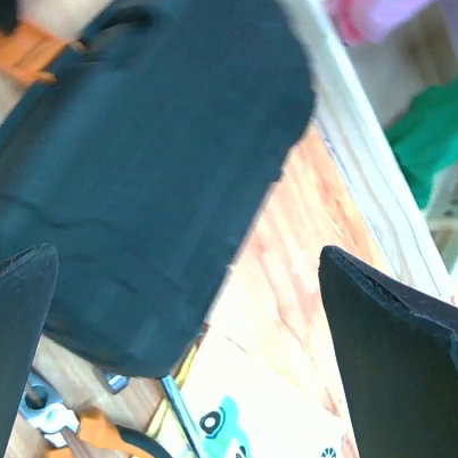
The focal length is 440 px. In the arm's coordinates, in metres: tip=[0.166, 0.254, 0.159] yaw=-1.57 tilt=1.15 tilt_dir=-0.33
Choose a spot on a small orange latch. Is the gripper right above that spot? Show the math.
Small orange latch: at (22, 54)
Where the gripper would land: (93, 262)
Error right in the picture ≈ -0.028 m
Error up in the picture ≈ 0.119 m
Picture right, in the arm's axes = (cos(yaw), sin(yaw)) = (cos(-1.57), sin(-1.57)) = (0.001, -1.000)
Picture up, in the arm's axes = (-sin(yaw), cos(yaw)) = (1.000, 0.001)
Move = error right × picture right + error up × picture up = -0.028 × (0.001, -1.000) + 0.119 × (1.000, 0.001) = (0.119, 0.028) m
Goal = tip + move = (0.166, 0.254) + (0.119, 0.028) = (0.285, 0.282) m
Length of the move = √(0.119² + 0.028²) = 0.122 m
Lined up (within 0.02 m)? 0.122 ≥ 0.02, so no
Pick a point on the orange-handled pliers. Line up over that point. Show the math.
Orange-handled pliers: at (42, 407)
Where the gripper would land: (93, 262)
Error right in the picture ≈ 0.001 m
Error up in the picture ≈ -0.079 m
Picture right, in the arm's axes = (cos(yaw), sin(yaw)) = (cos(-1.57), sin(-1.57)) = (0.001, -1.000)
Picture up, in the arm's axes = (-sin(yaw), cos(yaw)) = (1.000, 0.001)
Move = error right × picture right + error up × picture up = 0.001 × (0.001, -1.000) + (-0.079) × (1.000, 0.001) = (-0.079, -0.001) m
Goal = tip + move = (0.166, 0.254) + (-0.079, -0.001) = (0.087, 0.253) m
Length of the move = √((-0.079)² + (-0.001)²) = 0.079 m
Lined up already (within 0.02 m)? 0.079 ≥ 0.02, so no
